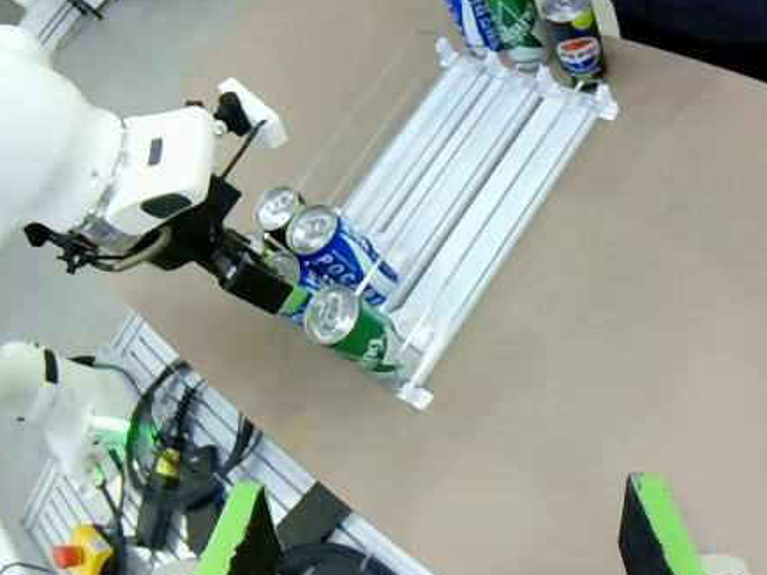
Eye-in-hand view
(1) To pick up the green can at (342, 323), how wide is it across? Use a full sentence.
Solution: The real-world width of the green can at (342, 323) is close to 0.046 meters.
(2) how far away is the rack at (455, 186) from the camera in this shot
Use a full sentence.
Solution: From the lens, the rack at (455, 186) is about 0.691 meters away.
